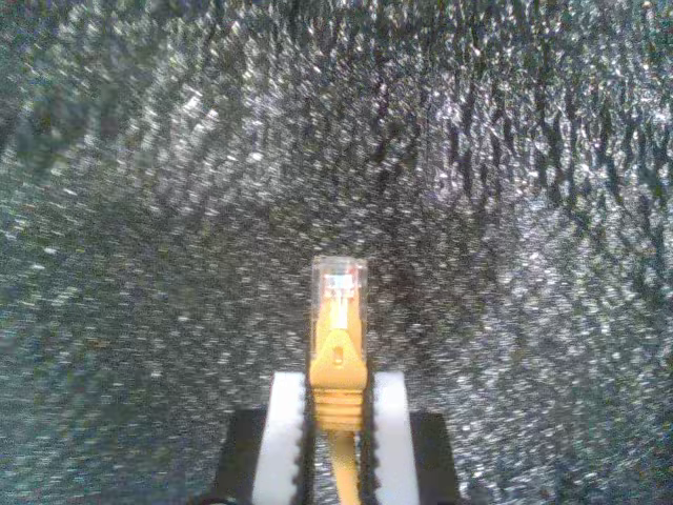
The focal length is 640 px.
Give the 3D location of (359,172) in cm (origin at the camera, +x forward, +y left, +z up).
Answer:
(28.0, -0.7, 3.4)

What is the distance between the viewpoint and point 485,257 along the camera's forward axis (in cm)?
28.4

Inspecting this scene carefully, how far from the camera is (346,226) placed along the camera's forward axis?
0.283 meters

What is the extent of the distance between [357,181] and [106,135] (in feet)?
0.366

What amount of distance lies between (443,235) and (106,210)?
150 mm

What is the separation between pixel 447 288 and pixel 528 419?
70 millimetres

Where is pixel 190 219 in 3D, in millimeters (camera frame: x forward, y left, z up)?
(285, 68, 14)

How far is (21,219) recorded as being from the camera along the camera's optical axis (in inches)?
11.39

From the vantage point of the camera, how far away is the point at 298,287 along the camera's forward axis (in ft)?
0.939

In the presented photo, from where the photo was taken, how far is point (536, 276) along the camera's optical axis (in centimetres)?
28.4

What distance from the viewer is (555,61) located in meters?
0.270

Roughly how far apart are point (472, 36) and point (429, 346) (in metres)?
0.135

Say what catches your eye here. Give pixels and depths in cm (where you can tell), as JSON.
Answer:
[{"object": "black textured mat", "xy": [159, 210], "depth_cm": 28.5}, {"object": "clear plug", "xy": [339, 282]}, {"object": "cable", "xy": [337, 363]}]

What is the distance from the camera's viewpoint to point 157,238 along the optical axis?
0.287m

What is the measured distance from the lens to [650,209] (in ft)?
0.910
